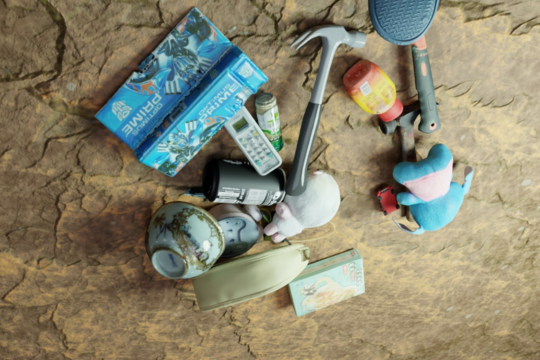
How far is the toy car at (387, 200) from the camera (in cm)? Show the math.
Opposite edges: (383, 188), (393, 211)
Actual size ≈ 5.8 cm
Size in the image = √((393 − 383)² + (211 − 188)²) = 25 px
Focal length ≈ 460 px
Distance = focal length × actual size / size in the image = 460 × 5.8 / 25 = 106.7 cm
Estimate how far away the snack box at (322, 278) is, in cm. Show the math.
Opposite edges: (290, 295), (363, 269)
Actual size ≈ 19.8 cm
Size in the image = √((363 − 290)² + (295 − 269)²) = 77 px
Distance = focal length × actual size / size in the image = 460 × 19.8 / 77 = 118.3 cm
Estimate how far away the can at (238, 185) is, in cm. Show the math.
Opposite edges: (202, 179), (284, 186)
Actual size ≈ 15.7 cm
Size in the image = √((284 − 202)² + (186 − 179)²) = 82 px
Distance = focal length × actual size / size in the image = 460 × 15.7 / 82 = 88.1 cm
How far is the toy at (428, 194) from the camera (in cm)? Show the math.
Opposite edges: (435, 144), (435, 230)
Actual size ≈ 18.4 cm
Size in the image = 230 − 144 = 86 px
Distance = focal length × actual size / size in the image = 460 × 18.4 / 86 = 98.4 cm
